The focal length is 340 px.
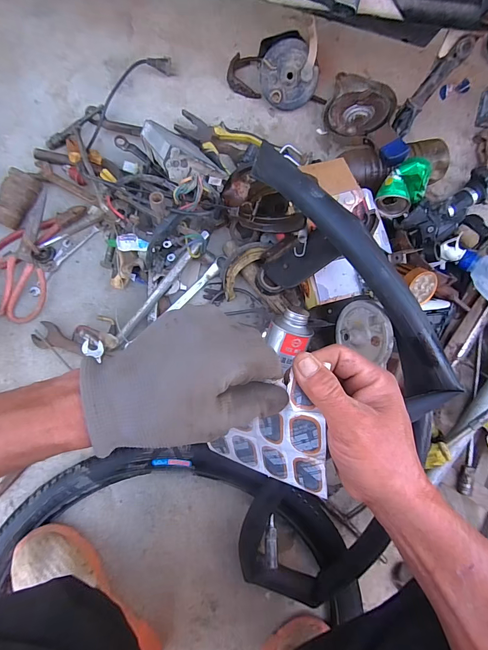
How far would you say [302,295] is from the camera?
0.578 meters

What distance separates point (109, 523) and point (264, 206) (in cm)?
54.9

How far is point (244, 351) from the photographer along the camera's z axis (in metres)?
0.224

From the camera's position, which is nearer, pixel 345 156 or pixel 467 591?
pixel 467 591

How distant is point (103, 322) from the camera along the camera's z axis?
0.547 metres

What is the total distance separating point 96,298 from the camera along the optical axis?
55.7cm

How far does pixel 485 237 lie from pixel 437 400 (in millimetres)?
282

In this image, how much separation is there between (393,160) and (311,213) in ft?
0.759

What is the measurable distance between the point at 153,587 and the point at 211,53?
2.943ft

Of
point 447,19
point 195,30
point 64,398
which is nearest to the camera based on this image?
point 64,398

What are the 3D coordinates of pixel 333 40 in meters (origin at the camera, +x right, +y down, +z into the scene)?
(0.169, -0.534, 0.625)

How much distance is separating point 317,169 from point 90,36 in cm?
46.8

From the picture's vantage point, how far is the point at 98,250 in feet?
1.858

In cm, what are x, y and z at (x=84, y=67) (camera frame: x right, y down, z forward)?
(-27.6, -44.6, 58.6)

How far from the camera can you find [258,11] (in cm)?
61.7

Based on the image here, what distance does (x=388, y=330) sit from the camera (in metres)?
0.435

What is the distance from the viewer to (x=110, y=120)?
55.9 centimetres

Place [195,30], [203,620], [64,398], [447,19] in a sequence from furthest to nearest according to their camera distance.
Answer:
[195,30] > [203,620] > [447,19] > [64,398]

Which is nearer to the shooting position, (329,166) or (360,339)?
(360,339)

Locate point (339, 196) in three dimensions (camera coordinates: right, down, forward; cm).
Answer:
(14.9, -20.0, 52.2)

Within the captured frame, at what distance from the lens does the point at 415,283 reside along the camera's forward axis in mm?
466

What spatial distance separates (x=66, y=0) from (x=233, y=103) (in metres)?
0.343

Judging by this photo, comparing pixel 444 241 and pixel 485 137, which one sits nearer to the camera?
pixel 444 241
